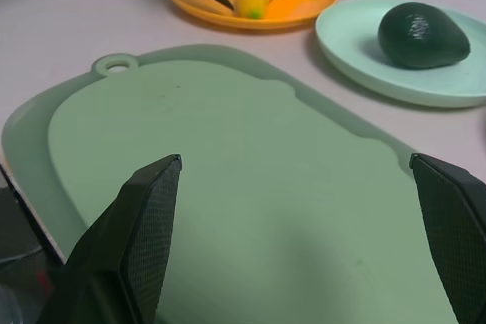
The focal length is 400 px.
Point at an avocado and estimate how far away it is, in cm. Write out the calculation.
Location: (419, 37)
Opposite edges: (378, 35), (465, 35)
Apparent span = 465 - 378 = 87 px
Real span ≈ 7.2 cm
Depth = focal length · real span / apparent span = 400 · 7.2 / 87 = 33.1 cm
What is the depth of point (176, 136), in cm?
26.9
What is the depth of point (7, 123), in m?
0.263
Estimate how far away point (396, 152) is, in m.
0.271
